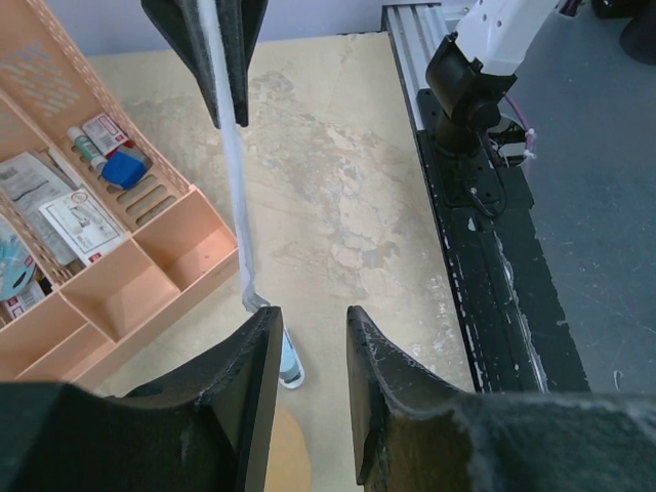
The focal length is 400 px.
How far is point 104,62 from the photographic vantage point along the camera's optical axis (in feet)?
2.068

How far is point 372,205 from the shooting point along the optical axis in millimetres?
513

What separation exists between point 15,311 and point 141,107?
1.069 feet

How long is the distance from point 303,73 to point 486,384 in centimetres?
50.5

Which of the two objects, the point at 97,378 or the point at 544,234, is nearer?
the point at 97,378

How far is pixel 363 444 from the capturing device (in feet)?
0.266

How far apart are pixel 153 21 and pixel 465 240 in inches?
16.26

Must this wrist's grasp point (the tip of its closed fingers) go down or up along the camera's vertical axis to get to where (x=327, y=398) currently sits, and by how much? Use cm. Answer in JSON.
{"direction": "down", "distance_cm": 13.0}

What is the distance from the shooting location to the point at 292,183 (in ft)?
1.732

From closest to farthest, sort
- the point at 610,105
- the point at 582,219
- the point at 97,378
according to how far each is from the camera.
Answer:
1. the point at 97,378
2. the point at 582,219
3. the point at 610,105

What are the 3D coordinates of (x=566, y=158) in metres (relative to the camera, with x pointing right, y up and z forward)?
(0.315, 0.123, 0.534)

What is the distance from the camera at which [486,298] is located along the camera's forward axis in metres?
0.453

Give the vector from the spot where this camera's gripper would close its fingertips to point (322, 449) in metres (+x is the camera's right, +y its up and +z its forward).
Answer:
(-0.003, -0.173, 0.244)

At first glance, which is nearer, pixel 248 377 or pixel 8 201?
pixel 248 377

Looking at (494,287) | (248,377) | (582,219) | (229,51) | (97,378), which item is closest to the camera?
(248,377)

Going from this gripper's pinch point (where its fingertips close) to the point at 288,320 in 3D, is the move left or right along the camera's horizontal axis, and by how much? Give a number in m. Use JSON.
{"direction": "left", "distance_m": 0.042}

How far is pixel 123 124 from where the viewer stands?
503 mm

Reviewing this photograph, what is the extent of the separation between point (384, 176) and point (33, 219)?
43.5cm

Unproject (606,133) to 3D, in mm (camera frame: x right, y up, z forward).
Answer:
(381, 161, 550)

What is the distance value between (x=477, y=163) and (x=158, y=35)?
1.801 ft

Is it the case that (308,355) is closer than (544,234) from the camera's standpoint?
Yes

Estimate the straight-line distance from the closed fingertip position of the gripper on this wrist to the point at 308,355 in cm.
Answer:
29.9

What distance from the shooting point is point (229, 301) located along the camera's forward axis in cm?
45.9

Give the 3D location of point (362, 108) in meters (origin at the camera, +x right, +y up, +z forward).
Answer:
(0.043, 0.207, 0.584)

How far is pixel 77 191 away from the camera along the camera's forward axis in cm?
46.5

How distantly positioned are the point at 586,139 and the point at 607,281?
0.211m

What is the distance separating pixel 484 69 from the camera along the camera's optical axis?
39.3 cm
